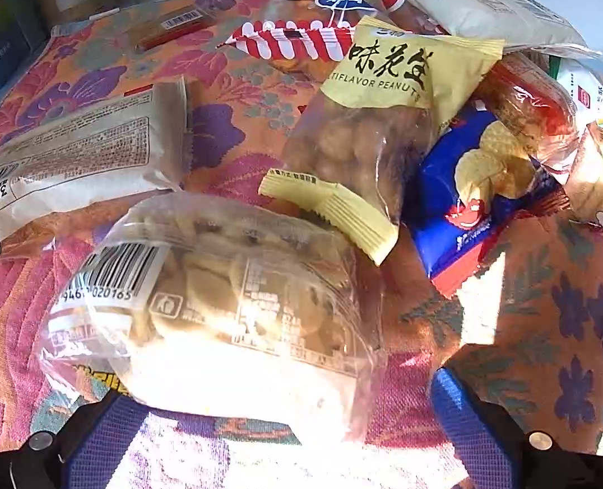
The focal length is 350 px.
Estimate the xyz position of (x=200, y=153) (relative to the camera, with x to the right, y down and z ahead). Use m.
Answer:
(-0.049, -0.045, 0.161)

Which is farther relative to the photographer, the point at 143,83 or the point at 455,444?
the point at 143,83

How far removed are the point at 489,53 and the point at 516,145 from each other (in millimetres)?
38

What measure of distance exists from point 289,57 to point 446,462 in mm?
203

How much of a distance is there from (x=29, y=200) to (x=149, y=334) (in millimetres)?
103

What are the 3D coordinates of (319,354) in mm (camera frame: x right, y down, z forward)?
(4, 25, 77)

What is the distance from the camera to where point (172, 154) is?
0.134 meters

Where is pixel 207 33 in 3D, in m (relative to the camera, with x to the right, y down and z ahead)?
(-0.073, -0.172, 0.234)

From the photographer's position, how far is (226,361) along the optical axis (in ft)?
0.228

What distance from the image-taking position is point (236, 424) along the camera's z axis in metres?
0.102

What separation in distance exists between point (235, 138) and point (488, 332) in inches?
5.79

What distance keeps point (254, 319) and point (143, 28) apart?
278mm

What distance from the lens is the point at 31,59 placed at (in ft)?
0.876

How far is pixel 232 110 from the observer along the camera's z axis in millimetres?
180

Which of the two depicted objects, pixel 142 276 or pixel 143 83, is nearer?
pixel 142 276

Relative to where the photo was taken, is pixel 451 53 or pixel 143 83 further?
pixel 143 83

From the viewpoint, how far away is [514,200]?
0.386 ft

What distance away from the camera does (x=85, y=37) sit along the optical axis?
247 mm

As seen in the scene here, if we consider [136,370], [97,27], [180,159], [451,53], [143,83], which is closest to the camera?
[136,370]

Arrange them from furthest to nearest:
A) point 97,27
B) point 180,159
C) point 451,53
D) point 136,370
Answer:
point 97,27 > point 180,159 > point 451,53 > point 136,370

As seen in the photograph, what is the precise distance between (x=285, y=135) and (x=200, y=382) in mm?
132

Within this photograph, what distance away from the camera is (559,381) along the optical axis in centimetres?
10.9

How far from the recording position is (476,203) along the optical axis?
0.113m
